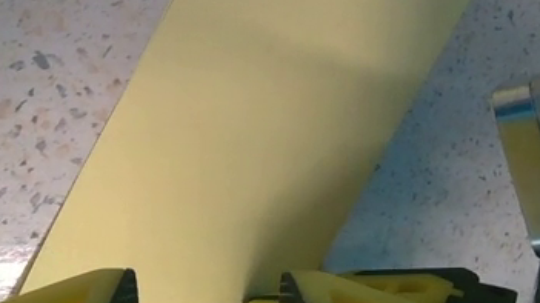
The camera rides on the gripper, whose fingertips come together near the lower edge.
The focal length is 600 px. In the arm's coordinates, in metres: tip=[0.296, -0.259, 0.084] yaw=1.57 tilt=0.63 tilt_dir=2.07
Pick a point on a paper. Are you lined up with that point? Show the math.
Paper: at (314, 11)
Going straight down, the gripper lands at: (56, 166)
Offset right in the image ≈ 0.084 m
Offset up in the image ≈ 0.036 m
Image right, in the arm's axes = (cos(yaw), sin(yaw)) = (cos(1.57), sin(1.57)) = (0.001, 1.000)
Image up, in the arm's axes = (-sin(yaw), cos(yaw)) = (-1.000, 0.001)
Move = offset right * image right + offset up * image up = 0.084 * (0.001, 1.000) + 0.036 * (-1.000, 0.001) = (-0.036, 0.084) m
Target = tip + move = (0.296, -0.259) + (-0.036, 0.084) = (0.260, -0.175) m
Distance to move = sqrt((-0.036)^2 + 0.084^2) = 0.091 m
Lined up (within 0.02 m)? 0.091 >= 0.02, so no
